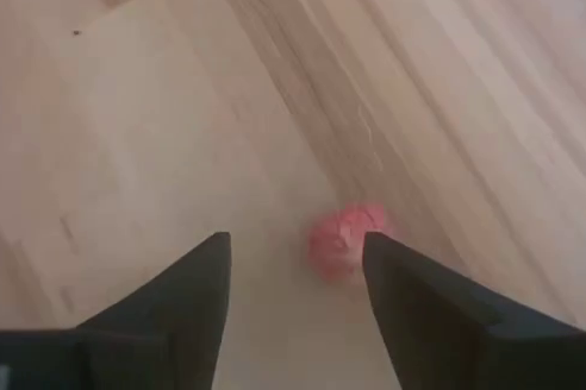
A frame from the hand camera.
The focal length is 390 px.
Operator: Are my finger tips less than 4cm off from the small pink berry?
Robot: Yes.
